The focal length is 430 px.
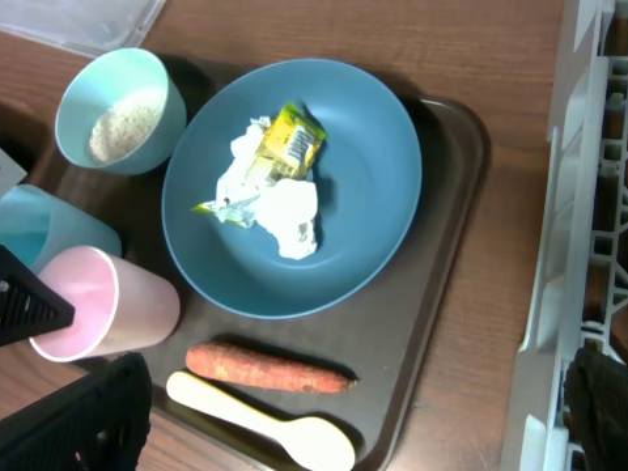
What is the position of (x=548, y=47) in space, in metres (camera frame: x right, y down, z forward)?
(0.190, -0.152, 0.325)

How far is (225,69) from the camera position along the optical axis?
16.78 inches

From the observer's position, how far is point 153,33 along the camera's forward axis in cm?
47.4

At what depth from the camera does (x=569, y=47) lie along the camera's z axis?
276 mm

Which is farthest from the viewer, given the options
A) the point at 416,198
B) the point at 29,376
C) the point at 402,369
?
the point at 29,376

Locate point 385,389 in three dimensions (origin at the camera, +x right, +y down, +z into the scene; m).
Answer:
(0.051, 0.109, 0.298)

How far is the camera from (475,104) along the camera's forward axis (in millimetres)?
333

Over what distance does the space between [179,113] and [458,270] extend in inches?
11.12

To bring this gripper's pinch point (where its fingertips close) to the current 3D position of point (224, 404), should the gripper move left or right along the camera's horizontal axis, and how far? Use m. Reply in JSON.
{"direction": "left", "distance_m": 0.074}

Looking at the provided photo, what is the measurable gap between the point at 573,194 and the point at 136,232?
358mm

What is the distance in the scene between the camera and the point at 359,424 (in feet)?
0.976

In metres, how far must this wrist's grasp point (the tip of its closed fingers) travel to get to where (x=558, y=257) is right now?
0.168

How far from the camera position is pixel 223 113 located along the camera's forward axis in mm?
359

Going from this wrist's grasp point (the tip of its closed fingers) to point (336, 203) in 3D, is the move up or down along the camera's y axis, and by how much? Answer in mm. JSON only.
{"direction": "up", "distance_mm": 60}

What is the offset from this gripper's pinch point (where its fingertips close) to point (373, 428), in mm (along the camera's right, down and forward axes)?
(34, 100, 199)

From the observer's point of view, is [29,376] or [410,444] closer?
[410,444]

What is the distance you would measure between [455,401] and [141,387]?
0.801ft

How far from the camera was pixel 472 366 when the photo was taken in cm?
28.5

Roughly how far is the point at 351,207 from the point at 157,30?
313 mm

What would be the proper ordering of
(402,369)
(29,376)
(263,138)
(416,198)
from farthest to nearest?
1. (29,376)
2. (263,138)
3. (402,369)
4. (416,198)

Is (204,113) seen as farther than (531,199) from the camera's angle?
Yes

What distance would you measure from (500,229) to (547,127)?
88 millimetres

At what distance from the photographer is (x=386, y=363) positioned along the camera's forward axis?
30.2cm

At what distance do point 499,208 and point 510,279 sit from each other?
0.175 feet

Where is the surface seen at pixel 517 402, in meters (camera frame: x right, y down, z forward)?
(0.125, 0.102, 0.249)

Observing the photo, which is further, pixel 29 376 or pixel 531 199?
pixel 29 376

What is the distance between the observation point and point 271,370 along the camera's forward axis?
308 millimetres
